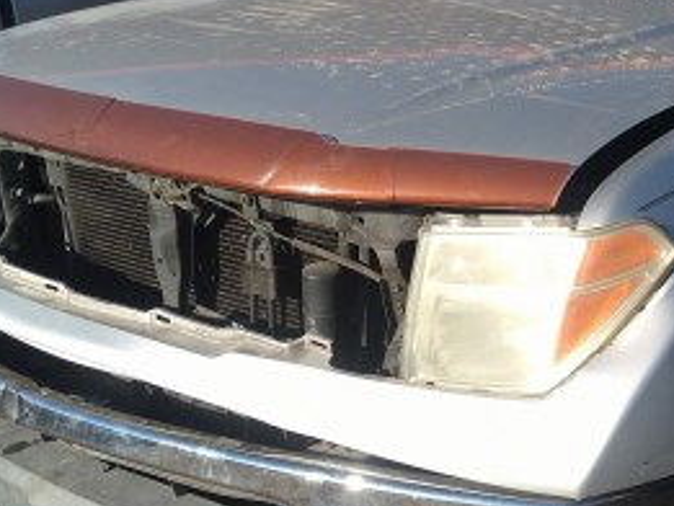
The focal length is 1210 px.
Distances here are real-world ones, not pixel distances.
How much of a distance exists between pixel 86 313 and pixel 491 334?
2.56ft

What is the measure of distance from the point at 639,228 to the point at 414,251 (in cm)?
35

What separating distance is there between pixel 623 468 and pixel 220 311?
2.68 ft

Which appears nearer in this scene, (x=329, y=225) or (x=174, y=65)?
(x=329, y=225)

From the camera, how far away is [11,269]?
2380 millimetres

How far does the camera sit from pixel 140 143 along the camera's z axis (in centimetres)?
201

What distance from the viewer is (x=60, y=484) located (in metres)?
2.24

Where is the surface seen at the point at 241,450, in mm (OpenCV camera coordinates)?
(-139, 297, 1874)

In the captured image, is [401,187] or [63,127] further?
[63,127]

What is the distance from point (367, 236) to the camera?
186 centimetres

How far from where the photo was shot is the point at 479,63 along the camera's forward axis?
84.2 inches

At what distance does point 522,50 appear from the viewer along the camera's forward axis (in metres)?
2.21

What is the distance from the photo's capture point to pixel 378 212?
1.81 metres

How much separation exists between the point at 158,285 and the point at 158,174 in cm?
30

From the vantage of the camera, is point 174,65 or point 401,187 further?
point 174,65

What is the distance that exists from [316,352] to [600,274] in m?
0.47

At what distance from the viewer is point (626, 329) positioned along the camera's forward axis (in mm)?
1687

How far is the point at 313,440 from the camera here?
1849 mm

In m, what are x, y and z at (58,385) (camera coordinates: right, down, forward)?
(-0.50, 0.24, 2.33)

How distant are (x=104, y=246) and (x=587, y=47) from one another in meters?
0.97

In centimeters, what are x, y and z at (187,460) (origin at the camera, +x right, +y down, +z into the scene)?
(-22, 32, 193)
